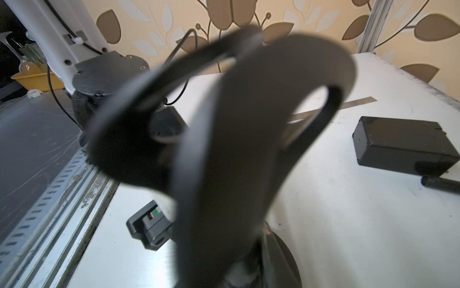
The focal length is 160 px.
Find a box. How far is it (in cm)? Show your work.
Position in the image: (403, 144)
Opposite edges: (404, 173), (408, 119)
Span in the image = sqrt((408 - 404)^2 + (173 - 119)^2) = 54 px
Real span: about 7.9 cm
Depth = focal length * real span / span in the image = 160 * 7.9 / 54 = 23.4 cm
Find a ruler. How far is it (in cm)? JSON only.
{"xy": [358, 102], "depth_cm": 37.2}
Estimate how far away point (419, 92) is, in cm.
37.0
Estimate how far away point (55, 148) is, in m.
0.387
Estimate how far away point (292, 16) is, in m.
0.523
